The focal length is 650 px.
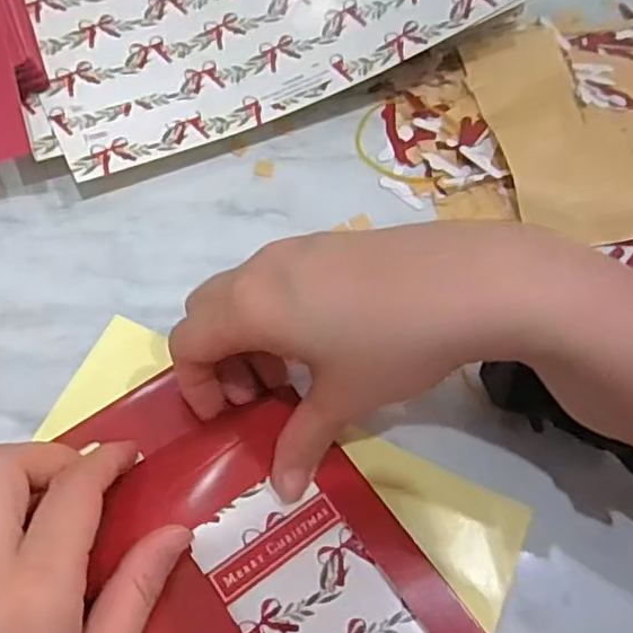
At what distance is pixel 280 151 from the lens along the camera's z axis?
37.4 centimetres

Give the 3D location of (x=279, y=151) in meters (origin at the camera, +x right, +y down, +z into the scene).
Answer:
(-0.023, -0.092, 0.374)

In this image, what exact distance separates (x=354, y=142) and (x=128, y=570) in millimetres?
260

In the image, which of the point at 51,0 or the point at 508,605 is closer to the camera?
the point at 508,605

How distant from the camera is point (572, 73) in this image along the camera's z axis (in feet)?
1.351

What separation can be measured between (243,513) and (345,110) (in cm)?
24.5

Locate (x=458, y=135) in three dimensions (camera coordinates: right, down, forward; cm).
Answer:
(8.1, -10.3, 38.6)

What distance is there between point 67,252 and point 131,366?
0.241 ft

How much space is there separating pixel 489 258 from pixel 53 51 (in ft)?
0.905

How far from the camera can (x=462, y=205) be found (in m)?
0.369

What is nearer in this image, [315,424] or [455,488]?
[315,424]

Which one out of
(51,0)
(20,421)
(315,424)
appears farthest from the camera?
(51,0)

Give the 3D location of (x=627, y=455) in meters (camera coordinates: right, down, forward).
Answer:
(0.117, 0.053, 0.251)

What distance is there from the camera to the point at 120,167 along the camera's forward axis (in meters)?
0.336

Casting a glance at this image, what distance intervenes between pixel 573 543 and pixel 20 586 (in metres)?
0.228

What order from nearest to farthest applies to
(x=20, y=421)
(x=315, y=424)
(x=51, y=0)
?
(x=315, y=424)
(x=20, y=421)
(x=51, y=0)

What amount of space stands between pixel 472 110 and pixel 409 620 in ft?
0.925

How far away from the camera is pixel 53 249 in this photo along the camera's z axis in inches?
12.95

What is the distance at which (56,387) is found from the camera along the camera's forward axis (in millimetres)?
298

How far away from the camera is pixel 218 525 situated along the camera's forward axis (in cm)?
26.3

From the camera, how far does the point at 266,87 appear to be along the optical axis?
1.190ft

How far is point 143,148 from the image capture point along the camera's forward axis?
0.342m
